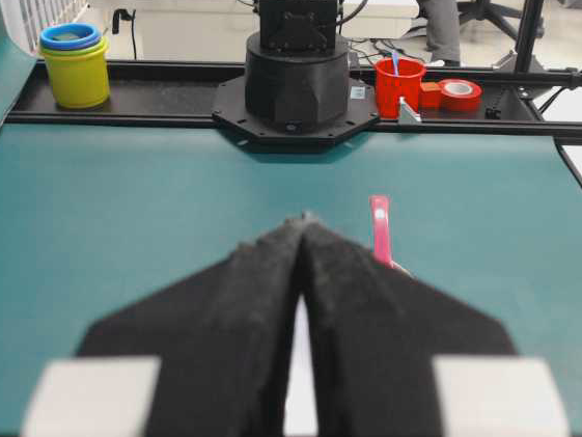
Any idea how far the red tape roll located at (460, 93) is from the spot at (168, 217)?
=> Approx. 40.5cm
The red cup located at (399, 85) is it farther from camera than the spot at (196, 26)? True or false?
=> False
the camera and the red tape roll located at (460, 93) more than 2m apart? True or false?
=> False
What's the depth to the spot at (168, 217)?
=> Approx. 61.4cm
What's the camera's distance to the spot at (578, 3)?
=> Approx. 357.1cm
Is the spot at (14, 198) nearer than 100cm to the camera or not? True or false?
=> True
